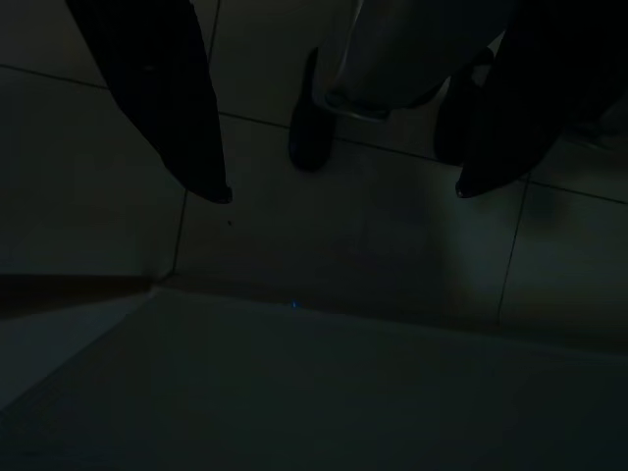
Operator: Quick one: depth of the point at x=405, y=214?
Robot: Roughly 62 centimeters from the viewpoint.
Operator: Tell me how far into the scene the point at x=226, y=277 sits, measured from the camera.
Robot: Approximately 62 centimeters.
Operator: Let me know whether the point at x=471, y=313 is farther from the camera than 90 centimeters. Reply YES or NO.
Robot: NO
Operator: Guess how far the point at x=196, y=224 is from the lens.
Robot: I'd say 60 centimeters.
